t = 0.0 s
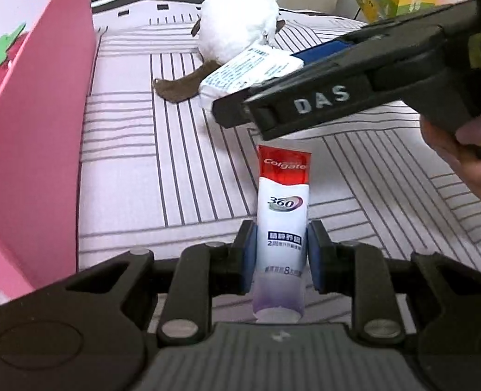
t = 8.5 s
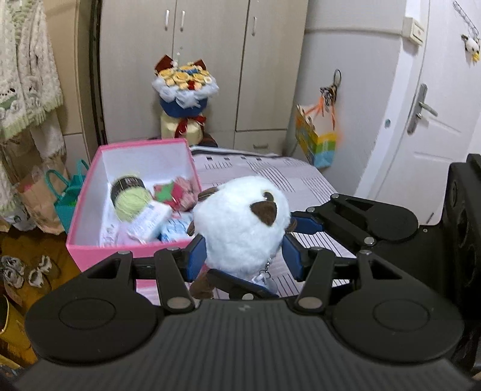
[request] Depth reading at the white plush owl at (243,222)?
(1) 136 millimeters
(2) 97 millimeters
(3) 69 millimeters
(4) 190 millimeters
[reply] 1
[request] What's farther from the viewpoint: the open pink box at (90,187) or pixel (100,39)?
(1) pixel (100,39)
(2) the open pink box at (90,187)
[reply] 1
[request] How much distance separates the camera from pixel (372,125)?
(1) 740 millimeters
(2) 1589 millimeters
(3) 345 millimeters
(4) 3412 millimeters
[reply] 1
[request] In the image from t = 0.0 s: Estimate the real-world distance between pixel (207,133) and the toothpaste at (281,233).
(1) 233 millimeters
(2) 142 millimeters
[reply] 2
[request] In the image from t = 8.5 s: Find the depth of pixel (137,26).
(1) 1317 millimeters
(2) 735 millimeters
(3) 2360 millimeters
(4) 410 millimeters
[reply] 2
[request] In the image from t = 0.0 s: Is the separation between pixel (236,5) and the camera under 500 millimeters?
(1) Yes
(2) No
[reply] 1
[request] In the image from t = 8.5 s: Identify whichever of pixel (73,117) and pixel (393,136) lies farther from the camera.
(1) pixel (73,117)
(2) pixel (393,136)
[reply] 1
